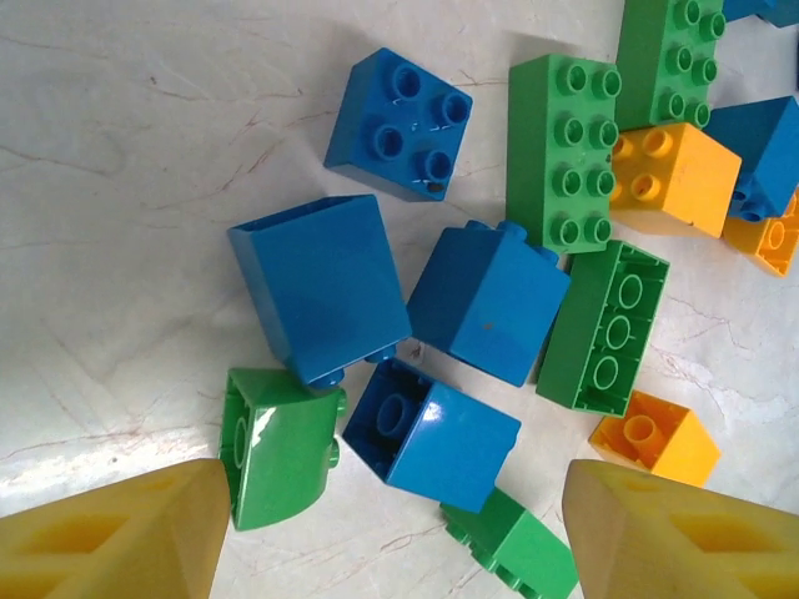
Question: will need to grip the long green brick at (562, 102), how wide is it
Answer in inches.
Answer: About 1.4 in

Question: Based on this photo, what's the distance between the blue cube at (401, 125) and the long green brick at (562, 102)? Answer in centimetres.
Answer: About 6.0 cm

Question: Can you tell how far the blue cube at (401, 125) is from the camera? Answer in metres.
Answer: About 0.131 m

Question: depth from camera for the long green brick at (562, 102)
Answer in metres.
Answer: About 0.156 m

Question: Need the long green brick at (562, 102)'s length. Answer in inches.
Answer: About 2.4 in

